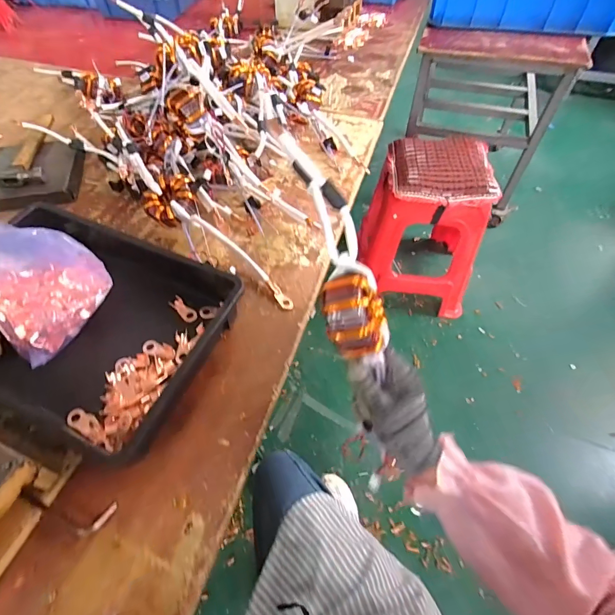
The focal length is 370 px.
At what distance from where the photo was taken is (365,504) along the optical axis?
3.266 ft

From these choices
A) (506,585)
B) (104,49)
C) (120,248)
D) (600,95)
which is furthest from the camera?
(600,95)

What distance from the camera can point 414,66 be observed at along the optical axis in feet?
4.964

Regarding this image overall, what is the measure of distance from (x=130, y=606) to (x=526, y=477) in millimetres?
381

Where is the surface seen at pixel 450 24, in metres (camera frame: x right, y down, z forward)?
(0.480, -0.953, 1.223)

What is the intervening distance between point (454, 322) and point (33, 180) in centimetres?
120.3

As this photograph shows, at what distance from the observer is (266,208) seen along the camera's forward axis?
2.028ft

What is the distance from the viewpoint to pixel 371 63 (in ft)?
3.075

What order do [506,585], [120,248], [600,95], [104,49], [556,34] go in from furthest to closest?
1. [600,95]
2. [556,34]
3. [104,49]
4. [120,248]
5. [506,585]

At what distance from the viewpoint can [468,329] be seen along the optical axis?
127.7 centimetres

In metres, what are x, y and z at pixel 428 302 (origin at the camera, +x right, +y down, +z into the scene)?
(0.434, -0.023, 1.378)

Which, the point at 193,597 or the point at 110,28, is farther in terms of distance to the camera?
the point at 110,28

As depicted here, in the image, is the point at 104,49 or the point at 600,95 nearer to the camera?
the point at 104,49

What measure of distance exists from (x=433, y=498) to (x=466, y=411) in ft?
2.804

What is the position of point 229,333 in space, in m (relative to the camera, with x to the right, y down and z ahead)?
(-0.104, 0.033, 0.495)

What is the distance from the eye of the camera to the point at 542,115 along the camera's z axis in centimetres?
125.6

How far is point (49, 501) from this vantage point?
0.373m

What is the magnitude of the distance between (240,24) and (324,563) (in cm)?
127.5

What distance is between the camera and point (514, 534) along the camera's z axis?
1.141 feet

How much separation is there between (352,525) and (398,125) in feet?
5.134

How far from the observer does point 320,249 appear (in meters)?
0.587

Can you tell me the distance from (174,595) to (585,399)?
1.160 m

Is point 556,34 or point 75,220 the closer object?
point 75,220
